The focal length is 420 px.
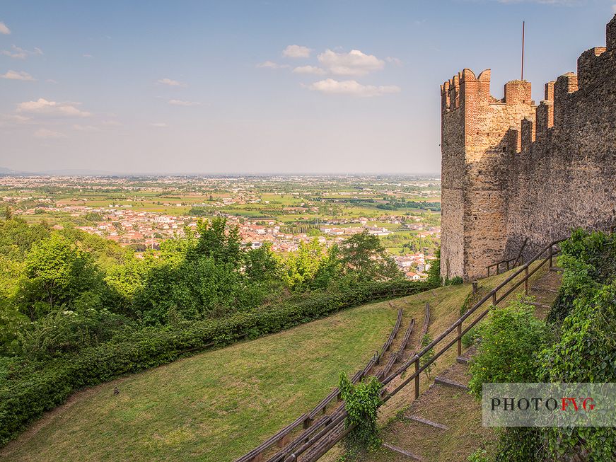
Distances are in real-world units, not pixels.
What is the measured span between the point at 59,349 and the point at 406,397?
12582 mm

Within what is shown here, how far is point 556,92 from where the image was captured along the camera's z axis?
40.3 ft

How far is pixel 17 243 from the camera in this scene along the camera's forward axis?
1658 inches

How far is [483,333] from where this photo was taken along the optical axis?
522cm

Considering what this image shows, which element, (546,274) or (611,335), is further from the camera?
(546,274)

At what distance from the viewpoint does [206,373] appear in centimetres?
1422

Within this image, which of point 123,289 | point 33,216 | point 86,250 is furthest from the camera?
point 33,216

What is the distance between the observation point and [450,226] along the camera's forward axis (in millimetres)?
18969

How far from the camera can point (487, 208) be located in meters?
16.7

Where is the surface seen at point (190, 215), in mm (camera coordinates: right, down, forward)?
(-20734, -2730, 73937)

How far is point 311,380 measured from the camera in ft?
42.7

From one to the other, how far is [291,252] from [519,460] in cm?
2758

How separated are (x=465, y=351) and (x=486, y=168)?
404 inches

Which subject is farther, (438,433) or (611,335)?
(438,433)

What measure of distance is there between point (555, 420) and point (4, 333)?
18792 millimetres

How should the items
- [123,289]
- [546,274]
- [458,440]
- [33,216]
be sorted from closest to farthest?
[458,440] → [546,274] → [123,289] → [33,216]

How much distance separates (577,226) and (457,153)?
657cm

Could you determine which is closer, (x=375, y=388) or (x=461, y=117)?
(x=375, y=388)

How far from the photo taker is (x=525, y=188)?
15012 millimetres

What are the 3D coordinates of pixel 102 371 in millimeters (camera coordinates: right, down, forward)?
(-6944, 4731, 14164)

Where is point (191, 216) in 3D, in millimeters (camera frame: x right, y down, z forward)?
(-19892, -2394, 71362)

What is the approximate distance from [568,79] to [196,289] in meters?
18.0

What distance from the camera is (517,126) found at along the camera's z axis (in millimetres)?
16180
